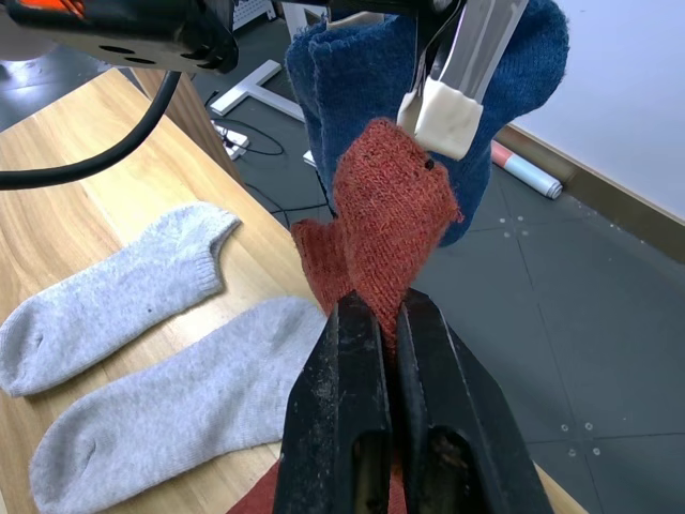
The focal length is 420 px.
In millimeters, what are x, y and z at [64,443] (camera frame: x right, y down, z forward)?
(-168, 112, 247)

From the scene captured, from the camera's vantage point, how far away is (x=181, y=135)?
399 mm

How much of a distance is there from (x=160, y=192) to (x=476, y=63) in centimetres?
32.8

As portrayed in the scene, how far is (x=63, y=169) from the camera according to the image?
15.0 cm

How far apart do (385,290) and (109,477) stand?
0.778 feet

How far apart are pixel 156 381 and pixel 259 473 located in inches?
3.46

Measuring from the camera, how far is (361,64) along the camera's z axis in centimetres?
14.2

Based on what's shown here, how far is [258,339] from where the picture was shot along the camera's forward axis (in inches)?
10.67

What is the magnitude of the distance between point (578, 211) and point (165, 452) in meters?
1.062

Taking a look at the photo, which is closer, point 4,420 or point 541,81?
point 541,81

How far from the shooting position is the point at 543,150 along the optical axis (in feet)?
3.371

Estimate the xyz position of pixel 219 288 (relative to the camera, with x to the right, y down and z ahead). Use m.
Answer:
(-0.090, 0.023, 0.301)

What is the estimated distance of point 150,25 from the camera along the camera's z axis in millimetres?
99

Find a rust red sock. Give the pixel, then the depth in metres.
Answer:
(387, 214), 0.088 metres

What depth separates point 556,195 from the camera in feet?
3.443

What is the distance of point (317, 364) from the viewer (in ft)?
0.234

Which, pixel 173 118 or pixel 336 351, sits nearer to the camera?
pixel 336 351

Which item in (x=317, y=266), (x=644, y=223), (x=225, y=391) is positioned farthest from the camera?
(x=644, y=223)
